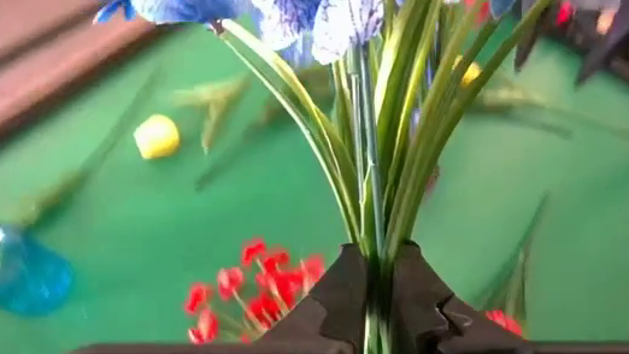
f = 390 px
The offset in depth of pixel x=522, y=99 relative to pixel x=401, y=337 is 511 millimetres.
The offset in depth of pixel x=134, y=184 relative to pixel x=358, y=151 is 348 millimetres.
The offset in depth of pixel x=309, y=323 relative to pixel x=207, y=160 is -416 millimetres.
